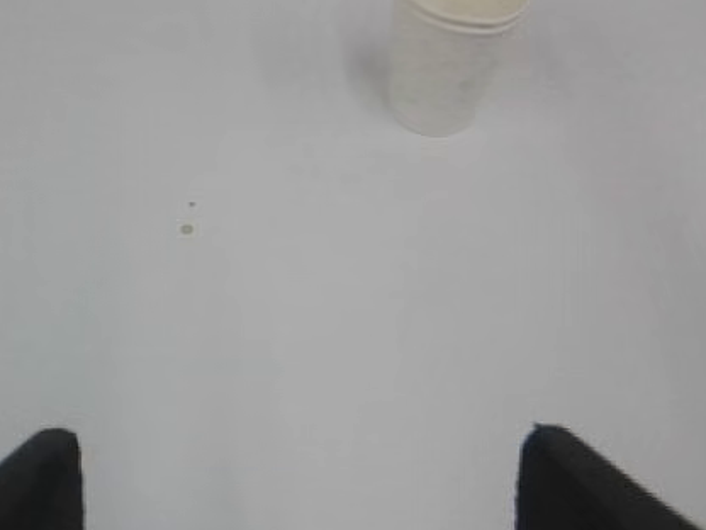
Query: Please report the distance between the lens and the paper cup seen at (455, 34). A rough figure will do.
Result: ~436 mm
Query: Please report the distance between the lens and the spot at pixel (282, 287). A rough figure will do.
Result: ~426 mm
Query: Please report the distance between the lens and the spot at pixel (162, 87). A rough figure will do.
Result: ~504 mm
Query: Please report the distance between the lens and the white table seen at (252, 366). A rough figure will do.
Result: ~397 mm
